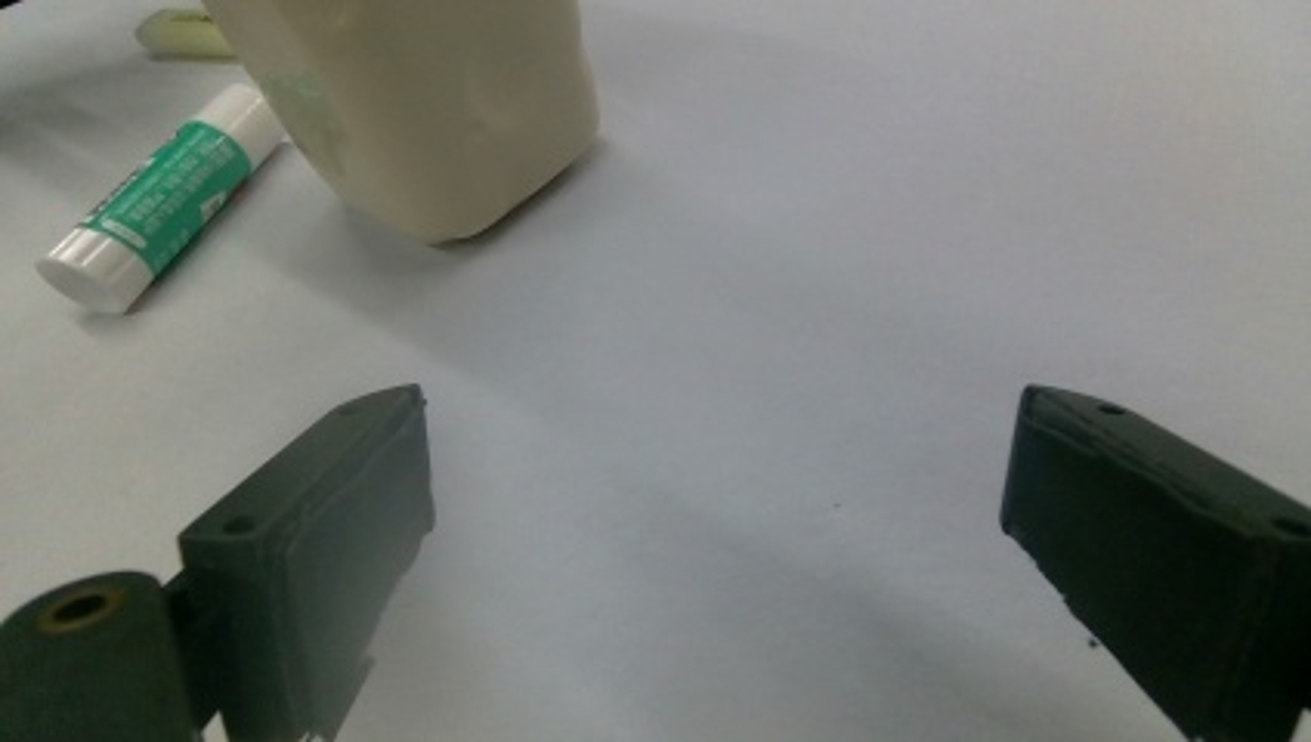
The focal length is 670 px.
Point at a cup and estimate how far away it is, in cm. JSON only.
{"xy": [425, 100], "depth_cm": 17.0}
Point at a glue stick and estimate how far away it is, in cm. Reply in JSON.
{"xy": [165, 193], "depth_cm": 21.9}
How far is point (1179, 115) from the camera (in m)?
0.204
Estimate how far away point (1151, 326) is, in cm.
15.9
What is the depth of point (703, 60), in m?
0.261
